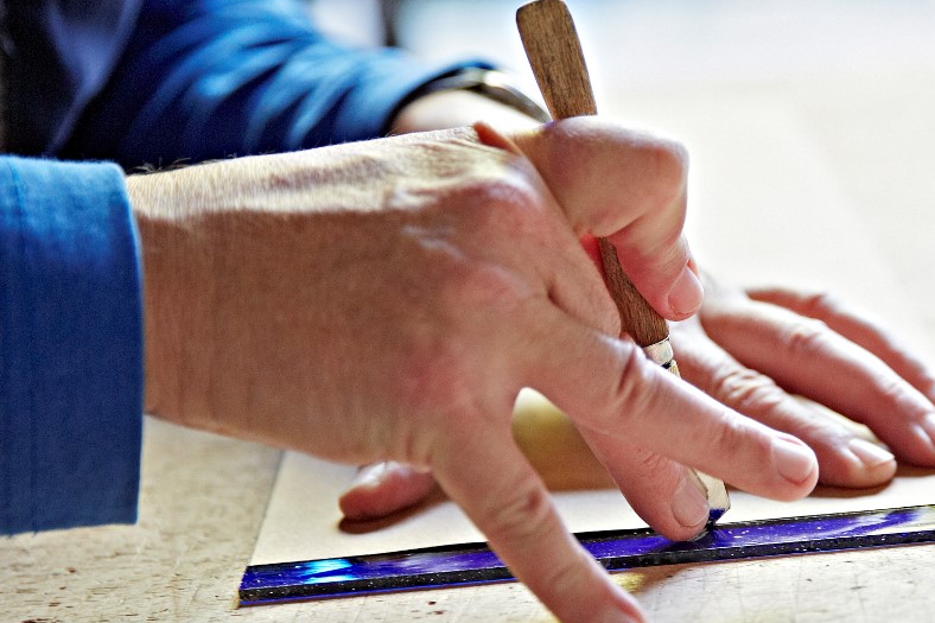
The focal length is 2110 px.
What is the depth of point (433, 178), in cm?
53.6
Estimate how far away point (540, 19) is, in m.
0.551
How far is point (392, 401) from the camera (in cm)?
51.1
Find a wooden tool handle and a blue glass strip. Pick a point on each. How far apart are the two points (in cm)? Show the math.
Wooden tool handle: pixel (579, 102), depth ≈ 56.2 cm
Blue glass strip: pixel (642, 551), depth ≈ 57.7 cm
Offset across the image ≈ 12.2 cm
Depth offset = 57.7 − 56.2 = 1.5 cm
Distance = √(offset across the image² + depth offset²) = √(12.2² + 1.5²) = 12.3 cm
